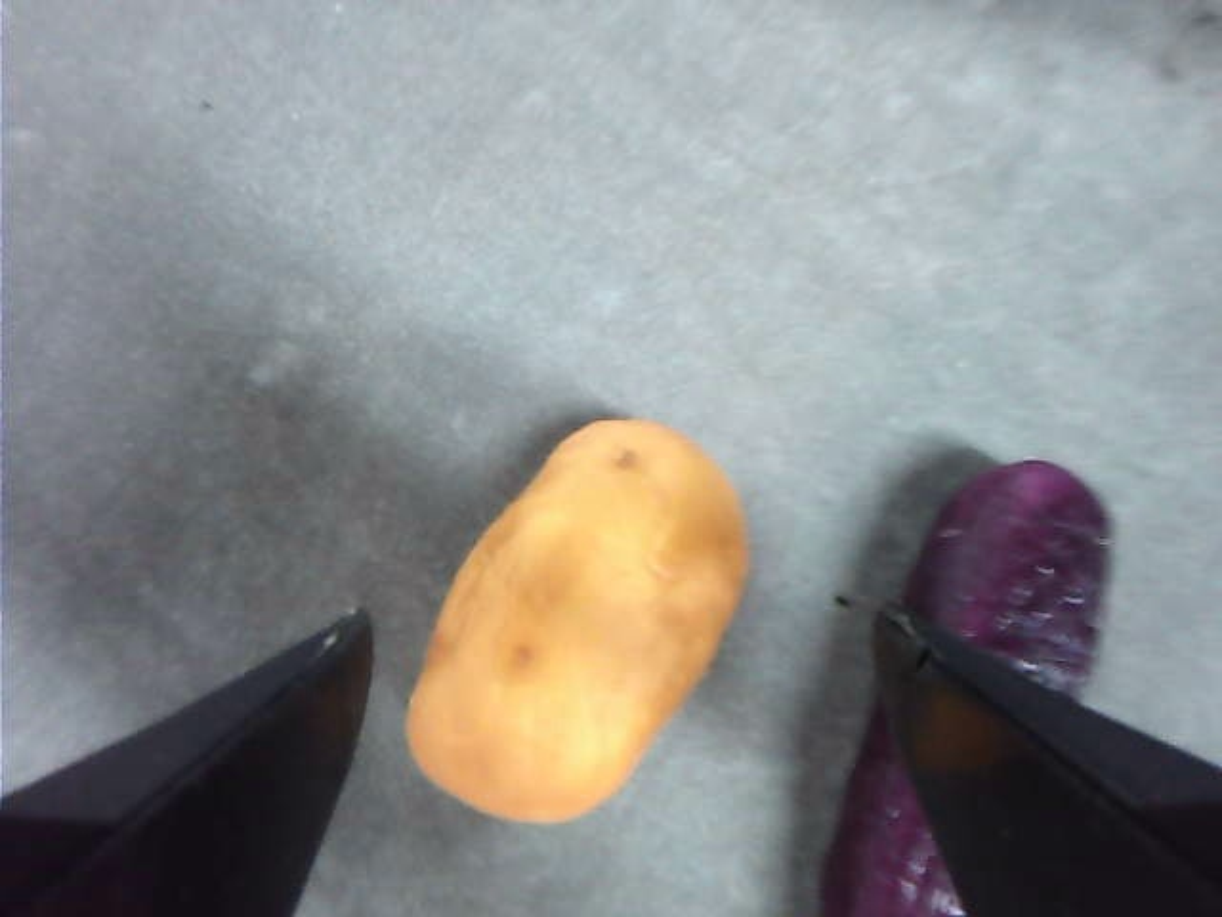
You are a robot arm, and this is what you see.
### Verify: width of the potato > 0.031 meters? Answer yes or no.
yes

### Give an estimate of the overall length of the potato. In meters, please. Leave out the unit.
0.093

